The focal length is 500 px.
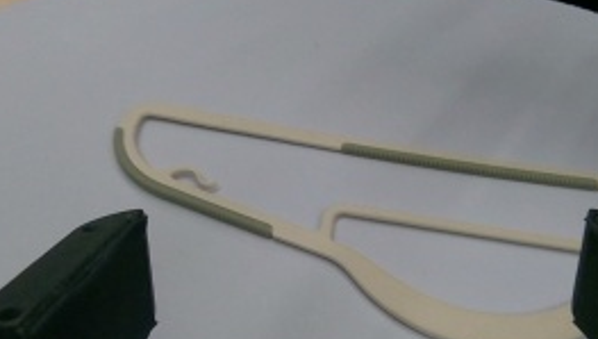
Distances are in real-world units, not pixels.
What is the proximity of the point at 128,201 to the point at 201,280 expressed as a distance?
6.6 centimetres

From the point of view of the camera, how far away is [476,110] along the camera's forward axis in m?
0.328

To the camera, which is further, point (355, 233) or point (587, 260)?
point (355, 233)

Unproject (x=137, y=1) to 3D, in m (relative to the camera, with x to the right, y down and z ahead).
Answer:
(-0.133, -0.139, 0.422)

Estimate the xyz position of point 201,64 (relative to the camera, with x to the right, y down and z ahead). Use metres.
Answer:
(-0.069, -0.073, 0.357)

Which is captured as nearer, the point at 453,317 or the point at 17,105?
the point at 453,317

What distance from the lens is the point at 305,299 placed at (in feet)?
0.720

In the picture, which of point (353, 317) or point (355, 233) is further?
point (355, 233)

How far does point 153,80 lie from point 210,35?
70 millimetres

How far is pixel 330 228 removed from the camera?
0.813ft

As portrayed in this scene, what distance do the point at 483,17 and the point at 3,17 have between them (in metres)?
0.387

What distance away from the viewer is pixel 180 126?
1.005 feet

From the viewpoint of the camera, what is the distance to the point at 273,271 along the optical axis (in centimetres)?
23.0

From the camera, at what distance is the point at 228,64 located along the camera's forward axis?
35.8cm

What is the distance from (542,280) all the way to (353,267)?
0.091 metres

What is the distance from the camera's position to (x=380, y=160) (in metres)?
0.289

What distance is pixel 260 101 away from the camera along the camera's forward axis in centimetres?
32.7

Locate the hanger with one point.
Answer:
[364, 262]
